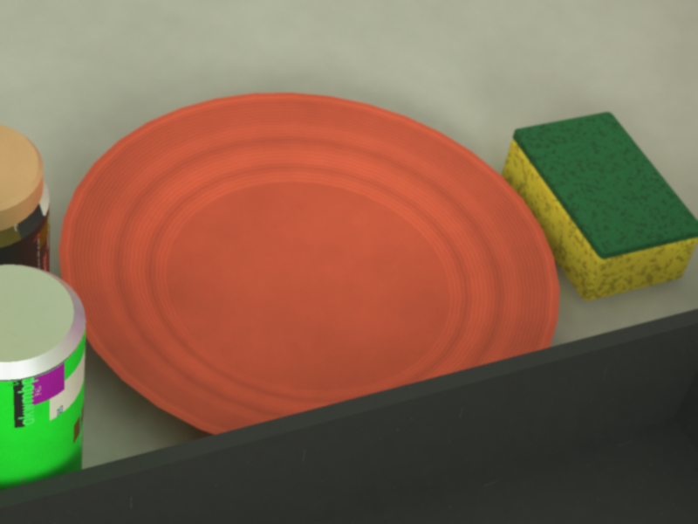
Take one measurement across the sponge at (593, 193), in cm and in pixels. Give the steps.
Actual size ≈ 10.3 cm
Opposite edges: (544, 123), (656, 283)
Apparent size = √((656 − 544)² + (283 − 123)²) = 195 px
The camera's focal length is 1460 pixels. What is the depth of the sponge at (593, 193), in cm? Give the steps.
Distance = focal length × actual size / apparent size = 1460 × 10.3 / 195 = 77.1 cm
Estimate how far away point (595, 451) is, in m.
0.668
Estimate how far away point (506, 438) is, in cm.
63.6
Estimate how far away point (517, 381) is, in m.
0.604
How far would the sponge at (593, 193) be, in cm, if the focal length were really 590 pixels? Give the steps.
Distance = focal length × actual size / apparent size = 590 × 10.3 / 195 = 31.2 cm
